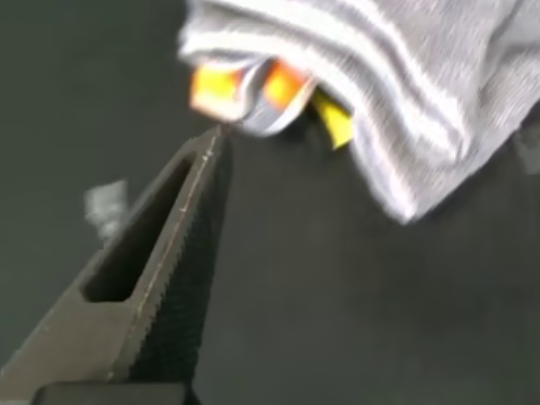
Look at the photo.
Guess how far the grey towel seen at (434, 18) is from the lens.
I'd estimate 7.1 inches.
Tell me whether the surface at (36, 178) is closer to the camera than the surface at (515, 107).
No.
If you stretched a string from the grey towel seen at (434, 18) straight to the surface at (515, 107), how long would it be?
~2.5 inches
